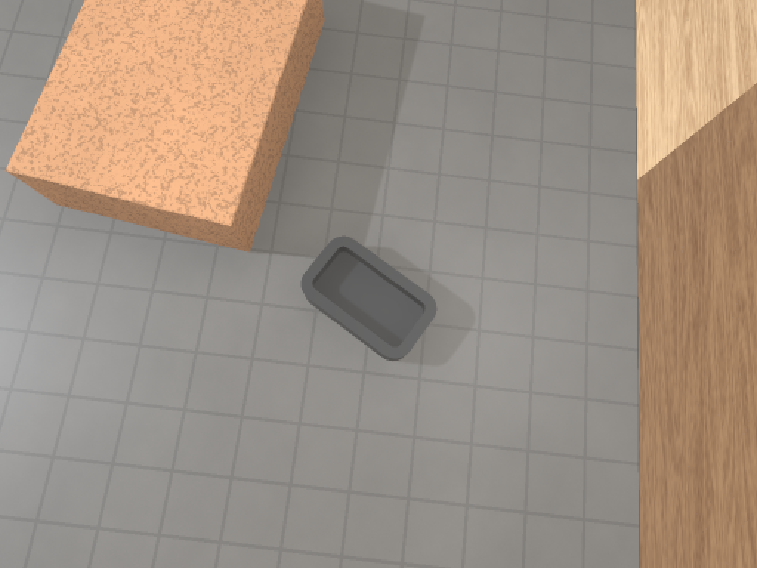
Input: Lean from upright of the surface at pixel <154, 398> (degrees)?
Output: 90°
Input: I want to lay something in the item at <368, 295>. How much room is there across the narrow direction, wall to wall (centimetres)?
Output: 3.5 centimeters
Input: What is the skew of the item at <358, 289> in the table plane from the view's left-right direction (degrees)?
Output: 37°
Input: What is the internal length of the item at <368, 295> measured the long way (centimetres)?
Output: 7.1 centimeters
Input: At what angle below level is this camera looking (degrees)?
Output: 76°
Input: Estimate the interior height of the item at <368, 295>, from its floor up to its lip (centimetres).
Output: 1.2 centimeters
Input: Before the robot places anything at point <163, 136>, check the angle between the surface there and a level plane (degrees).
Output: 0°
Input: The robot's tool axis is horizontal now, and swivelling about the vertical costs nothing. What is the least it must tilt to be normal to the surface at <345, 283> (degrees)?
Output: 90°
